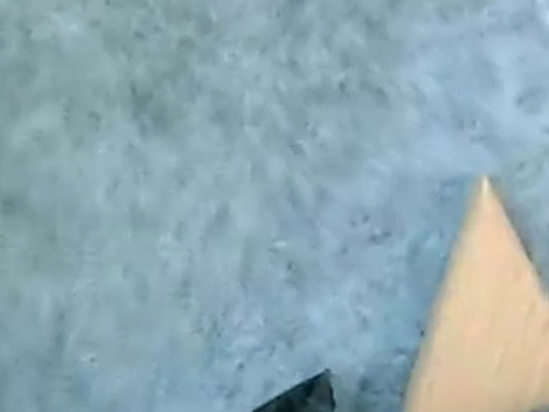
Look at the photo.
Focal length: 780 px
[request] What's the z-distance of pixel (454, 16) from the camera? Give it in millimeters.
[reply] 102 millimeters
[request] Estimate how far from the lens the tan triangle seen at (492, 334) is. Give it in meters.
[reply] 0.109 meters
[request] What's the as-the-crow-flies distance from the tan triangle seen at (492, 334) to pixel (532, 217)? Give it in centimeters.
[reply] 1.8 centimeters
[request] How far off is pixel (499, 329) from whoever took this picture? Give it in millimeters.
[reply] 109 millimeters
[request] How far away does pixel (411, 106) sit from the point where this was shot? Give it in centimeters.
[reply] 10.6 centimeters
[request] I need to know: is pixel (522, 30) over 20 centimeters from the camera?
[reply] no
